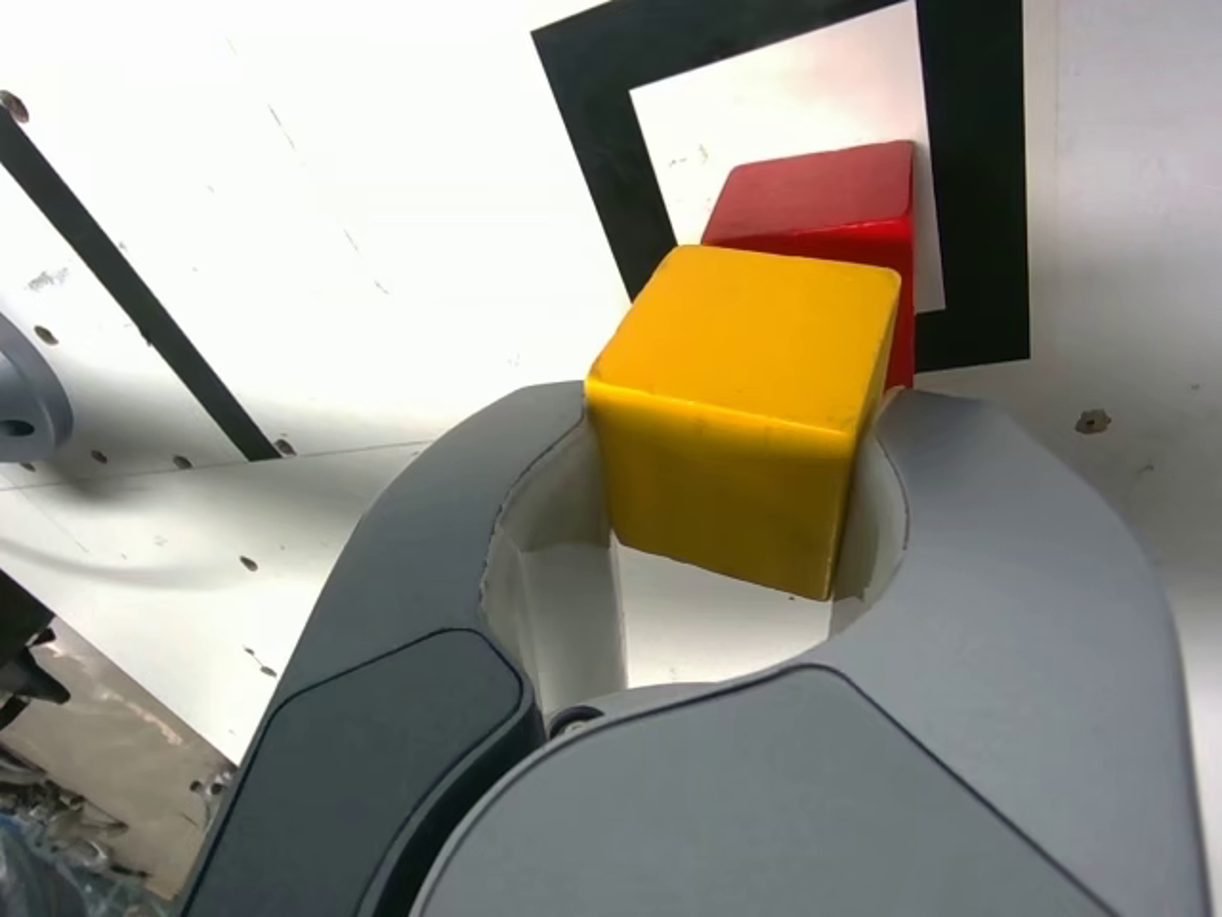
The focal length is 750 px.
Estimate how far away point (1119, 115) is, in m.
0.148
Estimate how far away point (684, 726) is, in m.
0.060
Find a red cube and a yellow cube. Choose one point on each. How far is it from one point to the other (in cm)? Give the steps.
Red cube: pixel (825, 209), depth ≈ 14.4 cm
Yellow cube: pixel (745, 409), depth ≈ 9.8 cm
Difference across the image ≈ 4.9 cm
Depth difference = 14.4 - 9.8 = 4.6 cm
Distance = sqrt(difference across the image^2 + depth difference^2) = sqrt(4.9^2 + 4.6^2) = 6.7 cm
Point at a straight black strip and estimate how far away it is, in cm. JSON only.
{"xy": [134, 295], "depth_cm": 26.3}
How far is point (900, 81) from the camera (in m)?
0.154
